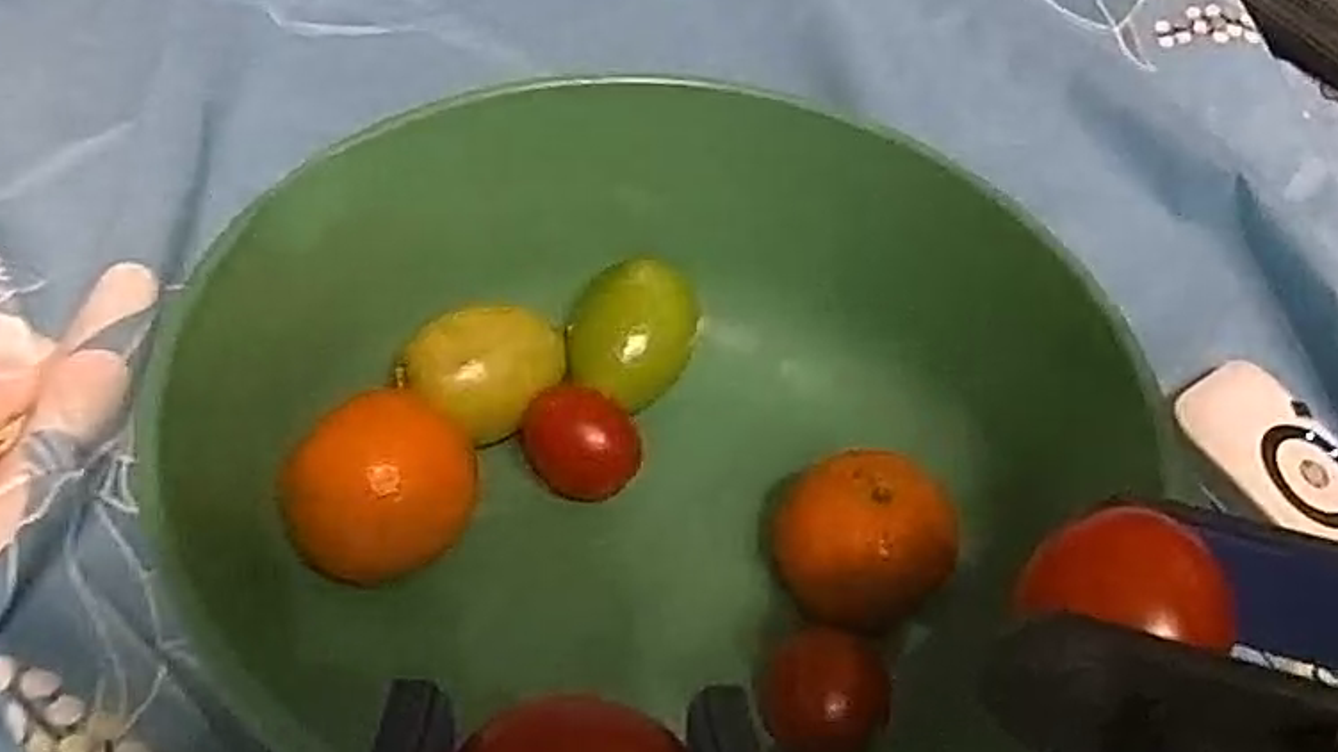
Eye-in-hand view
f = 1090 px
Input: If you read the photo like a line of English text, does the green bowl @ (881, 296) come before or after the middle?
Output: After
Input: In a left-right mirrored copy of this photo, which side shows the green bowl @ (881, 296), right or left?
Output: Left
